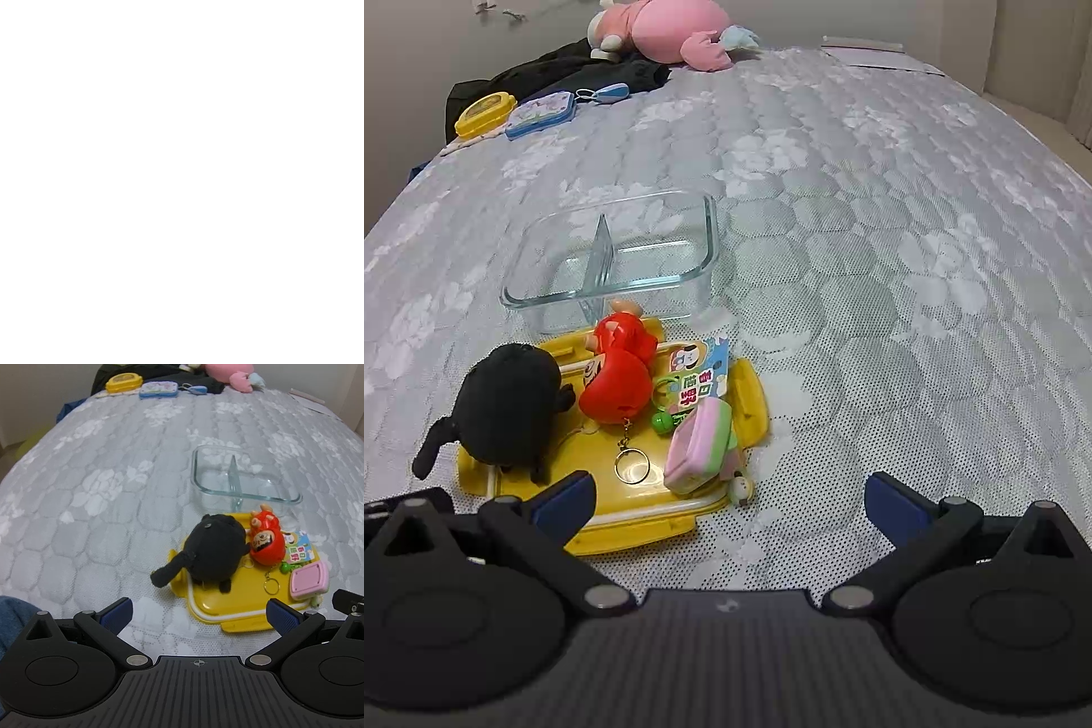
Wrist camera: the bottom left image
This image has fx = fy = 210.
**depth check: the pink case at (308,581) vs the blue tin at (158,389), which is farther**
the blue tin

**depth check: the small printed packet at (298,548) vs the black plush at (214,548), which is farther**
the small printed packet

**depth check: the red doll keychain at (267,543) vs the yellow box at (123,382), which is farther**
the yellow box

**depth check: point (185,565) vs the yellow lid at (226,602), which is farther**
the yellow lid at (226,602)

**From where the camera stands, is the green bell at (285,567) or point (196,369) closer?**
the green bell at (285,567)

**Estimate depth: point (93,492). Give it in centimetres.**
36.2 centimetres

